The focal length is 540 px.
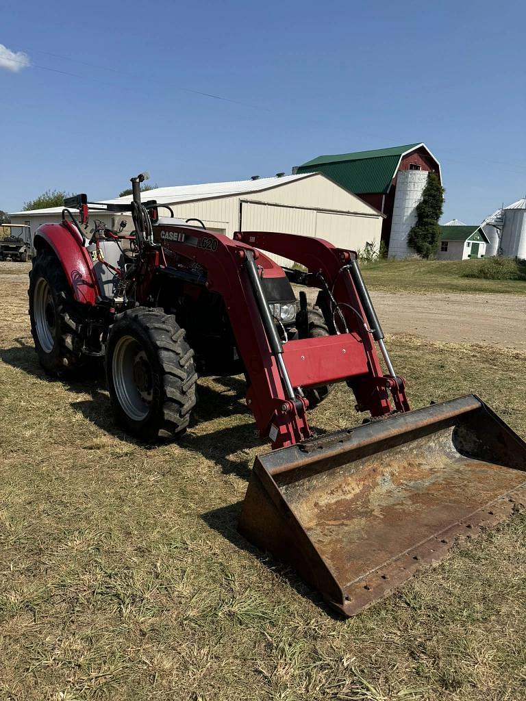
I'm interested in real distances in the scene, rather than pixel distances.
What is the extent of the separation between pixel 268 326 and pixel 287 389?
1.40 feet

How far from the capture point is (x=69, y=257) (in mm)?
5555

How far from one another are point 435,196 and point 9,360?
112 ft

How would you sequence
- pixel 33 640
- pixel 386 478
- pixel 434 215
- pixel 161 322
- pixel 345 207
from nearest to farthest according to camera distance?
pixel 33 640, pixel 386 478, pixel 161 322, pixel 345 207, pixel 434 215

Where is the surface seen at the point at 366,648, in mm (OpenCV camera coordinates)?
(428, 1230, 2244)

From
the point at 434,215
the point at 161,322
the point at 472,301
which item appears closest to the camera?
the point at 161,322

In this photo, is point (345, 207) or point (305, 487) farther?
point (345, 207)

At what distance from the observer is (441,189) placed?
36.3 meters

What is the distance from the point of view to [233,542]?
117 inches

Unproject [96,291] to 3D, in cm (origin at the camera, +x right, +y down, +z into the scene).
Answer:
(-168, -60, 549)

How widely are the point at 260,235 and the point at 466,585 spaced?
131 inches

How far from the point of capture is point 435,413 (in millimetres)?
3732

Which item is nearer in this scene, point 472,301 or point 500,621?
point 500,621

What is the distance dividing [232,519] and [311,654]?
1.09 m

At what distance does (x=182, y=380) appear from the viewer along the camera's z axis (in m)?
3.92

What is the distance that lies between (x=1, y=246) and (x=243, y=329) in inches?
1027

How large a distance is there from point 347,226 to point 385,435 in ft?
89.5

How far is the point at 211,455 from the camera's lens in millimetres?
4102

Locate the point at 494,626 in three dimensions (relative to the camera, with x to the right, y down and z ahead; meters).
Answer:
(1.02, 1.22, 2.39)

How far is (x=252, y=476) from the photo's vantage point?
280 centimetres

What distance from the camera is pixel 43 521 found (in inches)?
122

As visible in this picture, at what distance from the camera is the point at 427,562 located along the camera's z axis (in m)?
2.77

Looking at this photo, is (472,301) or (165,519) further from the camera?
(472,301)
